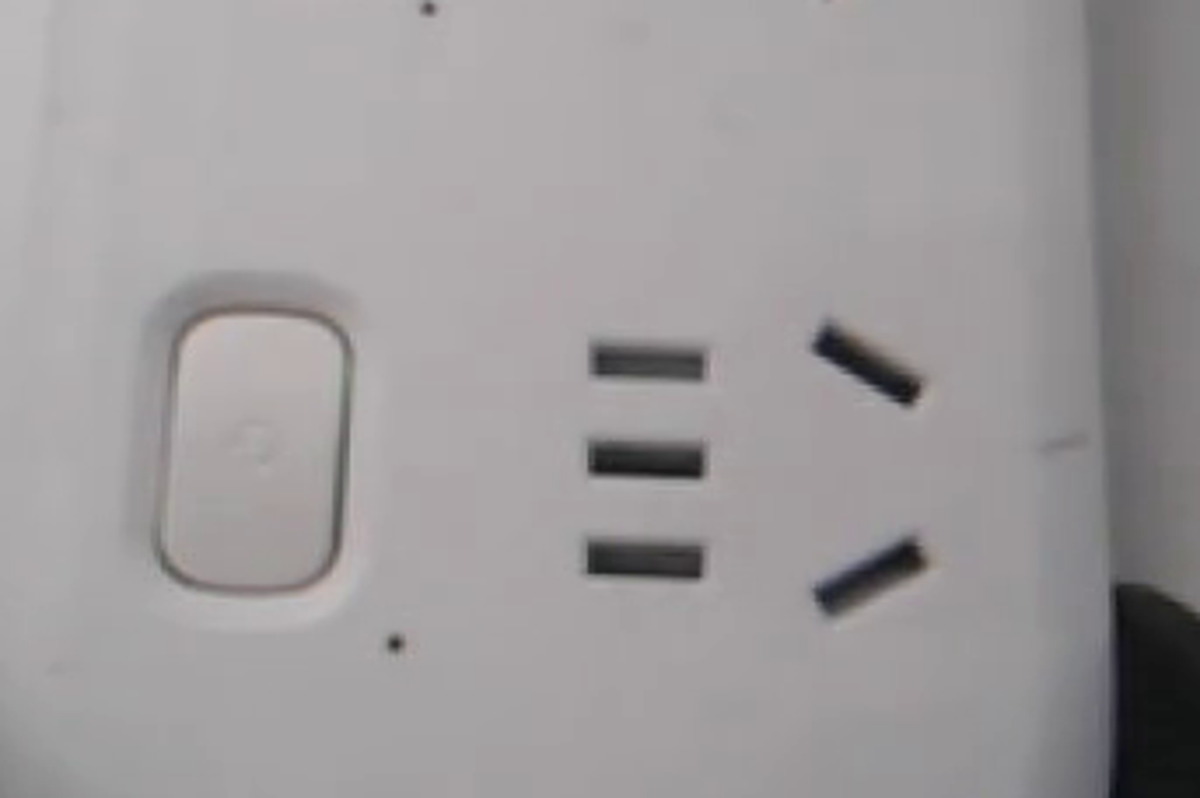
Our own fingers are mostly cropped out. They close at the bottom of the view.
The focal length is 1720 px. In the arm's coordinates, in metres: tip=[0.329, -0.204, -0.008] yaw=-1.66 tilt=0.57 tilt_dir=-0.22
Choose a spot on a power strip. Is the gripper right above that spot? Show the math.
Power strip: pixel (565, 204)
Where the gripper would land: (548, 791)
Error right in the picture ≈ -0.001 m
Error up in the picture ≈ 0.036 m
Picture right, in the arm's axes = (cos(yaw), sin(yaw)) = (cos(-1.66), sin(-1.66)) = (-0.089, -0.996)
Picture up, in the arm's axes = (-sin(yaw), cos(yaw)) = (0.996, -0.089)
Move = error right × picture right + error up × picture up = -0.001 × (-0.089, -0.996) + 0.036 × (0.996, -0.089) = (0.036, -0.002) m
Goal = tip + move = (0.329, -0.204) + (0.036, -0.002) = (0.365, -0.206) m
Length of the move = √(0.036² + (-0.002)²) = 0.036 m
Lined up (within 0.02 m)? 0.036 ≥ 0.02, so no
